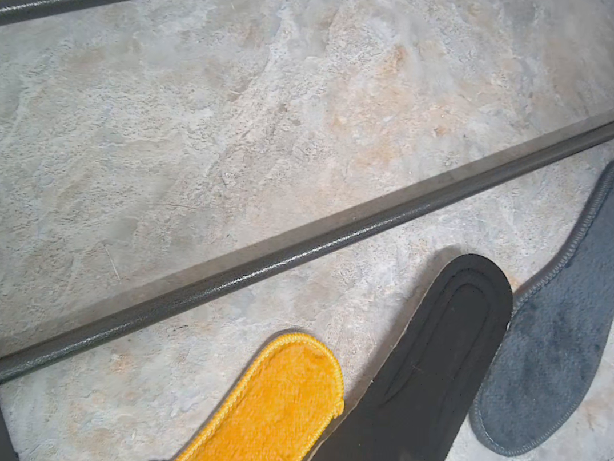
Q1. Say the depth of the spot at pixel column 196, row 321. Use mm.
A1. The depth of the spot at pixel column 196, row 321 is 229 mm.

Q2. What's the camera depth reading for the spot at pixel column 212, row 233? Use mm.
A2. In this image, the depth of the spot at pixel column 212, row 233 is roughly 240 mm.

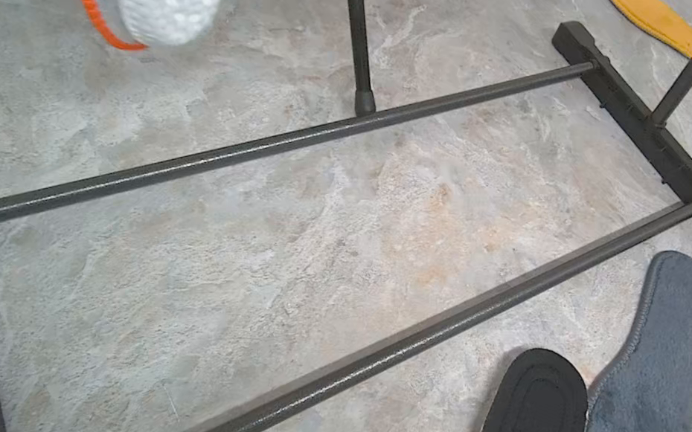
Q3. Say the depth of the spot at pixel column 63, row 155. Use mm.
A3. The depth of the spot at pixel column 63, row 155 is 391 mm.

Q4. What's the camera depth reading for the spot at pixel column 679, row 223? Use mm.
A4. In this image, the depth of the spot at pixel column 679, row 223 is roughly 420 mm.

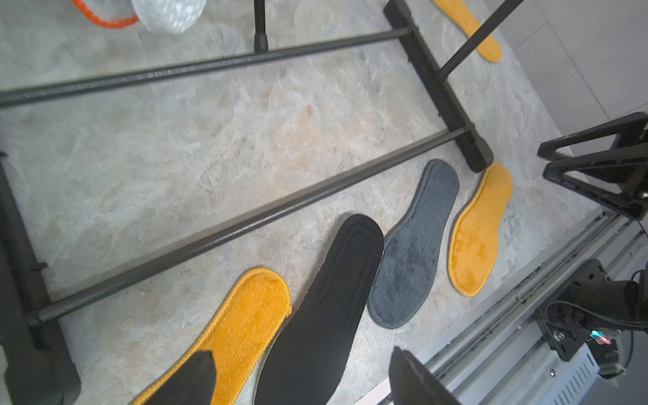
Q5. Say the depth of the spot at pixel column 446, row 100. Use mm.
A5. The depth of the spot at pixel column 446, row 100 is 445 mm.

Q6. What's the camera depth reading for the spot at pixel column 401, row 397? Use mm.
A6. In this image, the depth of the spot at pixel column 401, row 397 is roughly 82 mm.

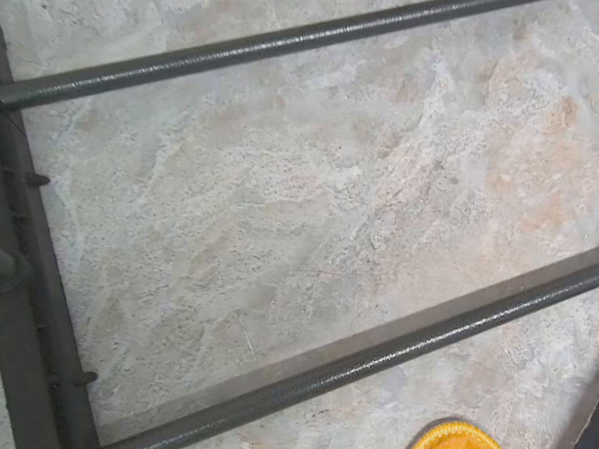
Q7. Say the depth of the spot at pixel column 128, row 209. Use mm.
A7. The depth of the spot at pixel column 128, row 209 is 295 mm.

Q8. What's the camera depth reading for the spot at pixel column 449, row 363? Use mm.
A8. In this image, the depth of the spot at pixel column 449, row 363 is roughly 262 mm.

